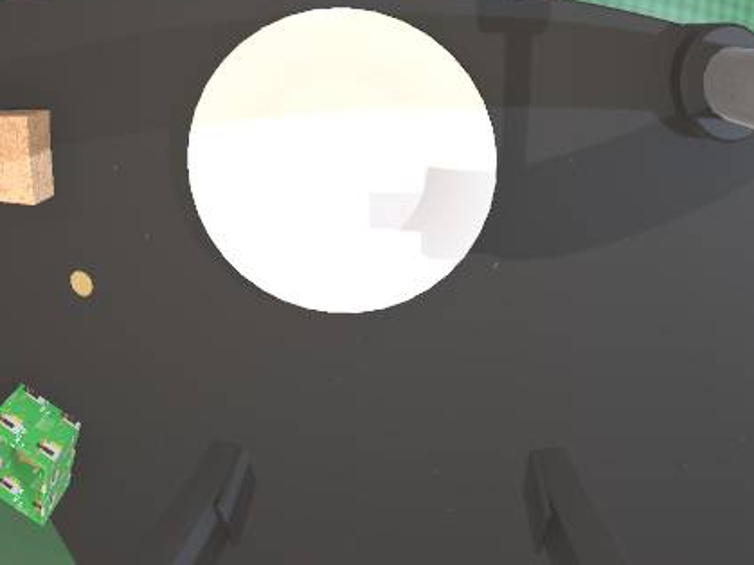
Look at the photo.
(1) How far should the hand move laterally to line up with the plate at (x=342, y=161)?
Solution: Left by 4 cm.
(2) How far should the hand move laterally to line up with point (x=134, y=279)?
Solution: Left by 23 cm.
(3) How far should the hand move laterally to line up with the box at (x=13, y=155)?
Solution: Left by 31 cm.
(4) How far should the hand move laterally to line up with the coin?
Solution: Left by 29 cm.
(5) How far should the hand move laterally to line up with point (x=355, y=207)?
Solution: Left by 4 cm.
